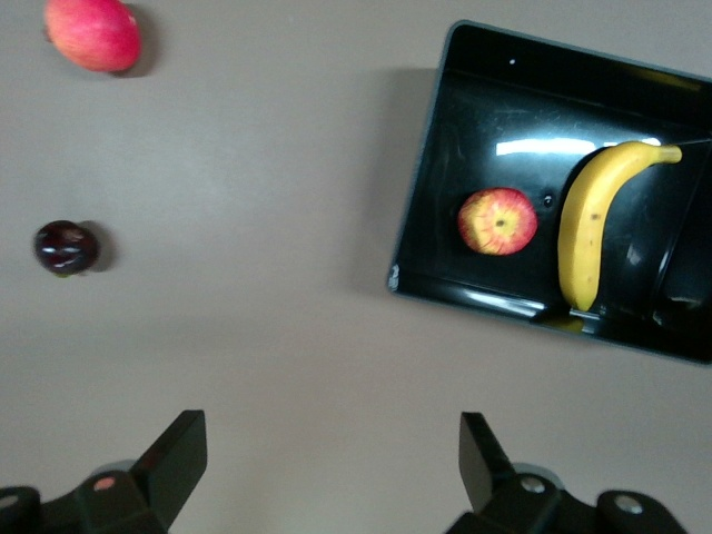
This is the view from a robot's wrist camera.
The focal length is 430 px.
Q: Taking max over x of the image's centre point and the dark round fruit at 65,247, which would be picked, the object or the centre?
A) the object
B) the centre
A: B) the centre
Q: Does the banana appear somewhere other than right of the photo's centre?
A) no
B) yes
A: A) no
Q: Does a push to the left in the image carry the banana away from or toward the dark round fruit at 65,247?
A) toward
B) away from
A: A) toward
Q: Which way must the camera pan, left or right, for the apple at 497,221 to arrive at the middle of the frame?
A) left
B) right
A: B) right
